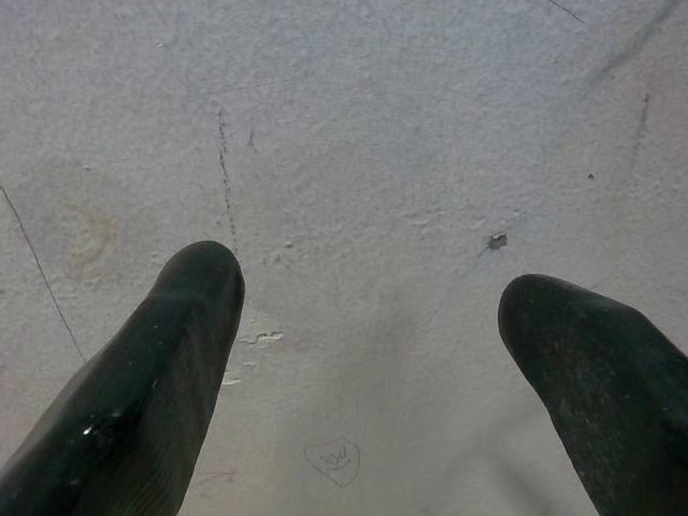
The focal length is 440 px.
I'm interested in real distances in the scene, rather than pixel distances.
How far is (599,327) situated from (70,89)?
162 mm

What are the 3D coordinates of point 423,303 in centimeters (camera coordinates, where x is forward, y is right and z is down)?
(19.2, 3.4, 2.2)

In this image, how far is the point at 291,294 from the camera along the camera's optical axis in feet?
0.611

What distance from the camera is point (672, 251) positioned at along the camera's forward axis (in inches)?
7.23

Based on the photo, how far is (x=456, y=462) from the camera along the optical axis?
25.0 cm

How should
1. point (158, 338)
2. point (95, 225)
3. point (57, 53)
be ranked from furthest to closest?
point (95, 225) → point (57, 53) → point (158, 338)

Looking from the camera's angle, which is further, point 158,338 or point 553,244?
point 553,244

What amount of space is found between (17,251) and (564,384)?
0.193 m

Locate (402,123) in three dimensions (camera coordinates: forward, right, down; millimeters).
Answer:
(152, 20, -45)

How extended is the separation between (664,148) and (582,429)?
13.5 centimetres

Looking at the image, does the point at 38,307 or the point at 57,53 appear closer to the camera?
the point at 57,53

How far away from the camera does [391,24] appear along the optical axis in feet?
0.446

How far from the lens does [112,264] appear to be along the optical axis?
0.175 m

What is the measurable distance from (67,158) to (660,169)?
0.713ft

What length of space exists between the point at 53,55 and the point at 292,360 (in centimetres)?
14.7

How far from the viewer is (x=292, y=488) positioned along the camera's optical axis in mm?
257

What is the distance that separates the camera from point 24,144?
150mm

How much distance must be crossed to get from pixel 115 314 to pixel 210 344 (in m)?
0.132

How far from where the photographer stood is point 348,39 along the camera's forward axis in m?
0.138

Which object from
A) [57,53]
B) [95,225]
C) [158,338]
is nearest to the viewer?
[158,338]

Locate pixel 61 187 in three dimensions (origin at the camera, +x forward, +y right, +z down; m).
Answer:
(0.159, -0.102, -0.024)

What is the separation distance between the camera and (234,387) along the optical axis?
8.39 inches

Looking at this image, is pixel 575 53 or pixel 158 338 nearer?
pixel 158 338
